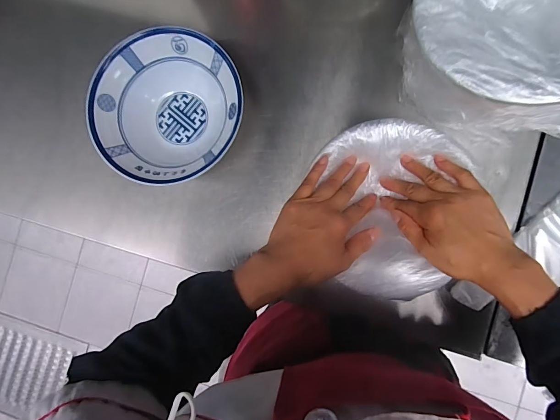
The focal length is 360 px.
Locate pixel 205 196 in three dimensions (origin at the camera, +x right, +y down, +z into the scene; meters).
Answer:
(-0.110, -0.020, 0.530)

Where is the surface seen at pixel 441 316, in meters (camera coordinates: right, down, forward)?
(0.221, 0.146, 0.490)

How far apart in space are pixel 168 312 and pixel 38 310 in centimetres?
146.6

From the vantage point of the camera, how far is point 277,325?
541 mm

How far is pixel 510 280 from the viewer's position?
13.61 inches

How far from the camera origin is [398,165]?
44.8 cm

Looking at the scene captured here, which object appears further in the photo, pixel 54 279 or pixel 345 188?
pixel 54 279

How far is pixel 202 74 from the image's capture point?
494 millimetres

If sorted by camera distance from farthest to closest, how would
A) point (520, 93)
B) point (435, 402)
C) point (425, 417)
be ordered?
point (520, 93)
point (435, 402)
point (425, 417)

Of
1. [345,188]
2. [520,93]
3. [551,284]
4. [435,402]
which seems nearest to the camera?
[435,402]

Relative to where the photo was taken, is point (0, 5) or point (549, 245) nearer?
point (549, 245)

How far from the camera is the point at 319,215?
1.322 feet

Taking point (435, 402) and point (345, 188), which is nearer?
point (435, 402)

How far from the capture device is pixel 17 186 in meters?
0.585

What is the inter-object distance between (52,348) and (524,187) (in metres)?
1.728

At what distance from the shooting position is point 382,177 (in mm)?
463

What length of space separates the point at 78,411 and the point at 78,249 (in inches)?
54.63

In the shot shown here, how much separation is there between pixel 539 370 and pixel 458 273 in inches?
4.13

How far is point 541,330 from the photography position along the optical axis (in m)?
0.321

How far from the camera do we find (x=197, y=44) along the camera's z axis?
47.9 centimetres

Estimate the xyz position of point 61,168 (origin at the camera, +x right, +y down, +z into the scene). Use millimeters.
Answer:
(-342, -65, 559)

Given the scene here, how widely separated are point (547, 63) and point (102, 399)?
465 millimetres

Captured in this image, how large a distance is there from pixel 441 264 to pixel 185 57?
0.423 meters
